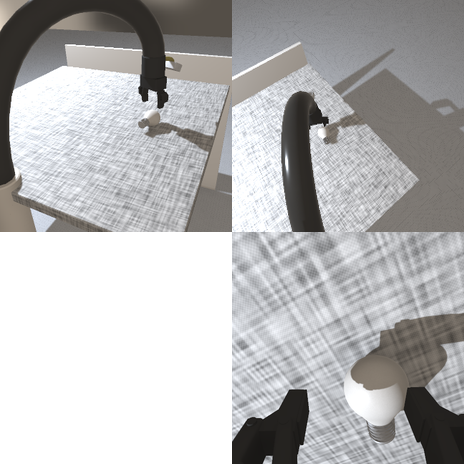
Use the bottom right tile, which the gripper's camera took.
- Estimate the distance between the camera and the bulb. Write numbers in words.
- five inches
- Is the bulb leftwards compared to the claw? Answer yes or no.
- no
